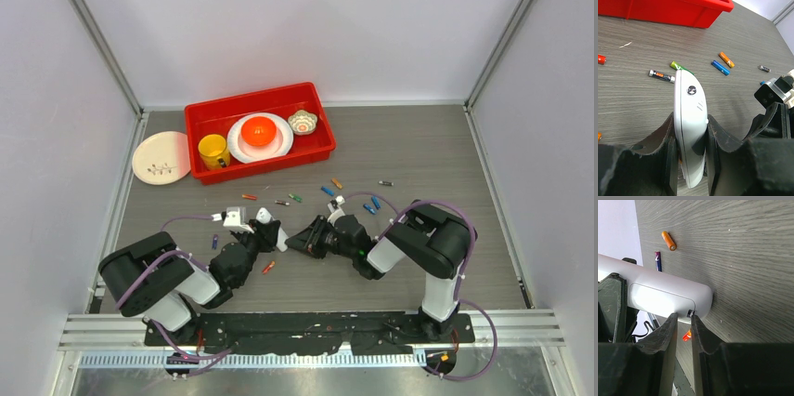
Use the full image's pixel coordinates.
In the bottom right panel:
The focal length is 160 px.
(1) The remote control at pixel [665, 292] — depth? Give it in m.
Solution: 0.138 metres
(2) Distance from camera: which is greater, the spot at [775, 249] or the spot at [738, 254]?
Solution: the spot at [738, 254]
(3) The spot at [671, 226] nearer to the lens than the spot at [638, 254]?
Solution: yep
